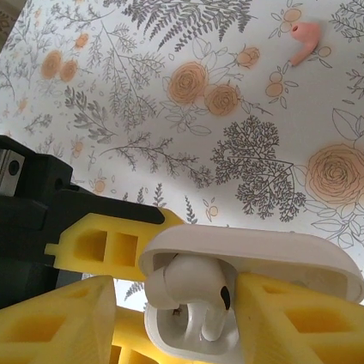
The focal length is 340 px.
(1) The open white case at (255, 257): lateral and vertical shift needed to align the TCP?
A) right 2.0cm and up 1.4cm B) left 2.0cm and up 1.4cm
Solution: A
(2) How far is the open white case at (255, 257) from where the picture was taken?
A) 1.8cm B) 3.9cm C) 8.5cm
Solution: C
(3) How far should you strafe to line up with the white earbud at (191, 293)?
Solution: right 0.4cm
